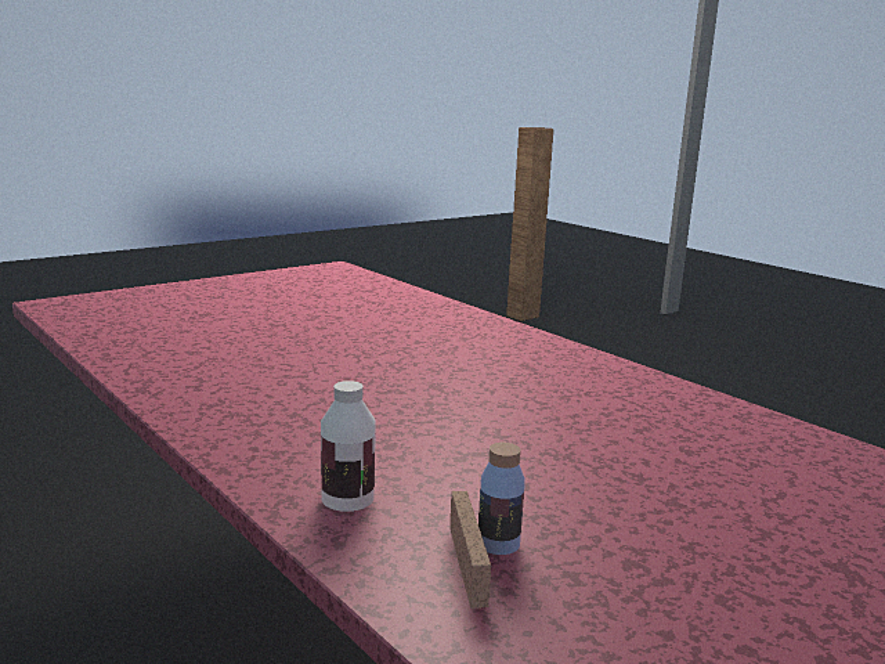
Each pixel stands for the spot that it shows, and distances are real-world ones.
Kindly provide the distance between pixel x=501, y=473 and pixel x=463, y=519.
6 cm

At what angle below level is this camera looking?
17°

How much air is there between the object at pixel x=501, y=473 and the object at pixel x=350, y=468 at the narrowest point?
13 cm

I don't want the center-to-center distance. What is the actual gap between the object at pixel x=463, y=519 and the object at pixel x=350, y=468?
10 cm

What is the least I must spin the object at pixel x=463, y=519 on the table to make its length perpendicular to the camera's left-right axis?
8°

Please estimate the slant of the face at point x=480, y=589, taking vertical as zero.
0°

